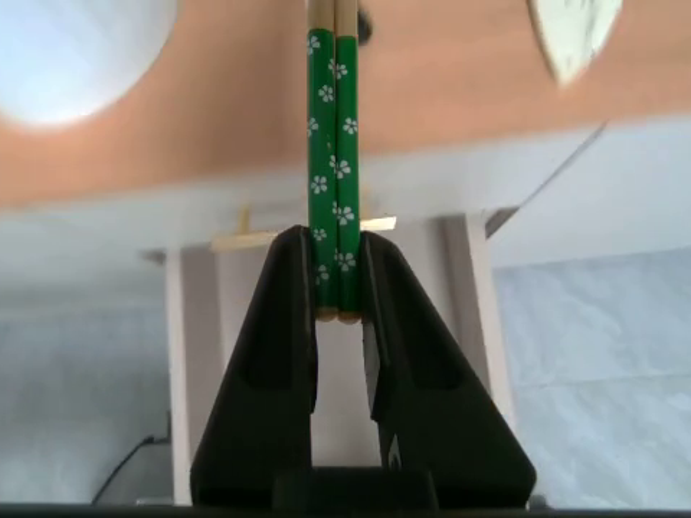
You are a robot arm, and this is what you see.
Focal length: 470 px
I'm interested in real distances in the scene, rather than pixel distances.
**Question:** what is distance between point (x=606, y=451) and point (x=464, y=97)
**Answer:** About 94.9 centimetres.

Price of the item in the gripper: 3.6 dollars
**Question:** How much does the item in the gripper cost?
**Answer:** It costs 3.6 dollars.

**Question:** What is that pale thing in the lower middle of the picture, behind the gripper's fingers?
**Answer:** It is an open drawer.

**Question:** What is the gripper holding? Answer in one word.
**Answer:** Chopsticks

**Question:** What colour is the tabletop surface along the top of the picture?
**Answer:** The tabletop is a light orange-brown.

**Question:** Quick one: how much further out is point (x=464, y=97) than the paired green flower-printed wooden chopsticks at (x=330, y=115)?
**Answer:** Approximately 11.6 centimetres.

